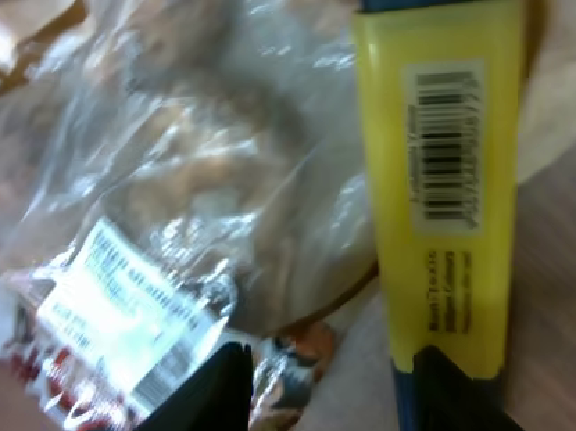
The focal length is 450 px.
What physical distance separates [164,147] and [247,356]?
0.049 metres

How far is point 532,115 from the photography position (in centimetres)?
9.5

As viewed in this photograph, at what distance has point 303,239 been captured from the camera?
101 mm

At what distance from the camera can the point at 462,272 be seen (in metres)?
0.086

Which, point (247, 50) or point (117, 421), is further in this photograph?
point (117, 421)

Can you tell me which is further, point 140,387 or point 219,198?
point 140,387

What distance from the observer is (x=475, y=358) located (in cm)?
9.5

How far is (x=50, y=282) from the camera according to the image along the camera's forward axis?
119 mm

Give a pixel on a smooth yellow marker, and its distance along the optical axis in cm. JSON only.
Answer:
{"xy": [442, 193], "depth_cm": 8.1}

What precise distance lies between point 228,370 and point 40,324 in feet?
0.244

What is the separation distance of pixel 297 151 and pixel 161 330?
0.054 m

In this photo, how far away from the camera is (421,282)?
8.9cm

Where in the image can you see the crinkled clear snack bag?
[160,164]

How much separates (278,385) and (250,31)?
8.6cm

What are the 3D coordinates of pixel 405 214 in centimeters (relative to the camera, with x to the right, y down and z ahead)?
(2.3, 0.0, 8.4)

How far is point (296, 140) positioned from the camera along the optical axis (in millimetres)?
98

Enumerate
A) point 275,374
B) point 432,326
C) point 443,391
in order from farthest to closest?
point 275,374 → point 432,326 → point 443,391

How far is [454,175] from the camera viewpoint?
0.079 m

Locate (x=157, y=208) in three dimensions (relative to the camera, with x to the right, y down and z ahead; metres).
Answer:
(-0.029, -0.002, 0.105)
